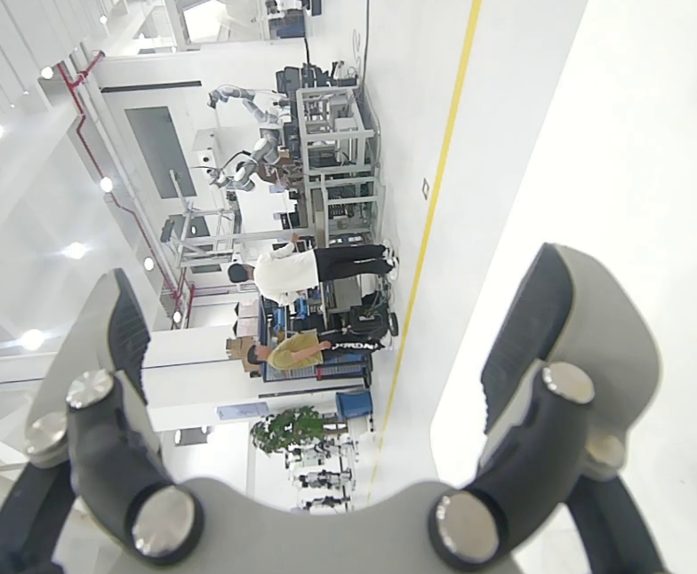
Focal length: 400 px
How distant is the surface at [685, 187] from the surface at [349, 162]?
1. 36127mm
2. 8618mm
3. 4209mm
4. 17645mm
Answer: 3
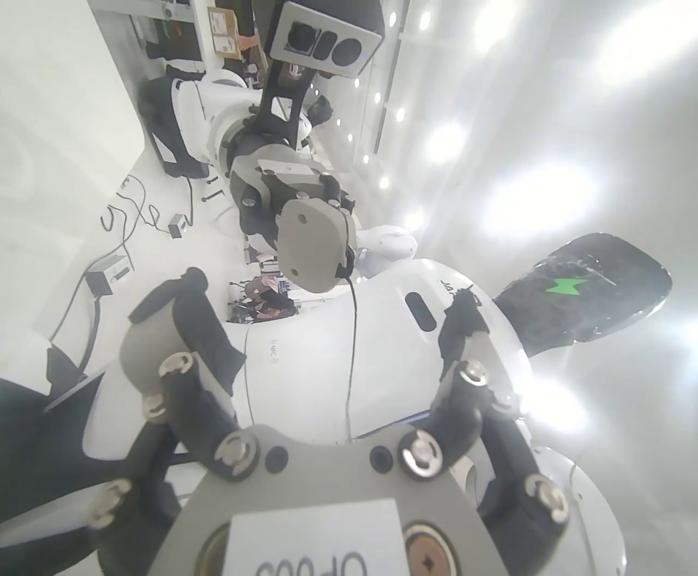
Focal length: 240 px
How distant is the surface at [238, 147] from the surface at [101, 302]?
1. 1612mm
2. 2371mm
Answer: 1
